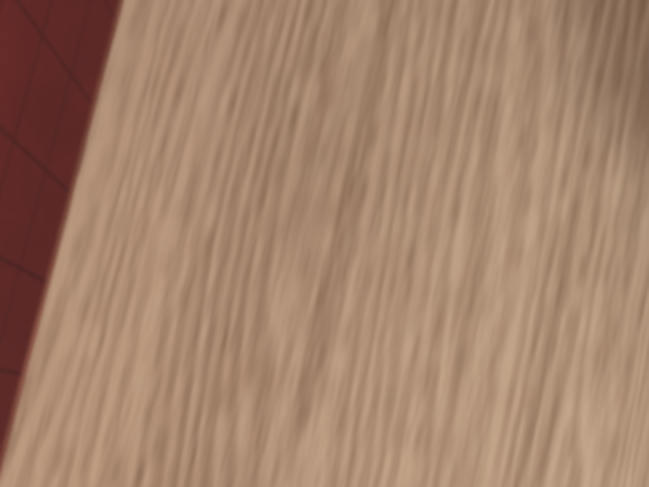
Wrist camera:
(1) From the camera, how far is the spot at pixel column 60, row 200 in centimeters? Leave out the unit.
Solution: 56.9
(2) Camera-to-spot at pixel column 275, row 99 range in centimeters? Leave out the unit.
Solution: 30.1
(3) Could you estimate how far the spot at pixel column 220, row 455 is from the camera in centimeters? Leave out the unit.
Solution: 28.2
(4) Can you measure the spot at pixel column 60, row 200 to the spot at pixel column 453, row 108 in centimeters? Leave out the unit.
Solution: 32.6
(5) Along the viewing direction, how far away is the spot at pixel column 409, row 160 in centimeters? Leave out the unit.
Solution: 29.8
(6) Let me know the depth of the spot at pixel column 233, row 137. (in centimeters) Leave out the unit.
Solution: 29.9
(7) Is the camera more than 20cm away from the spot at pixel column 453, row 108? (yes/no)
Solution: yes
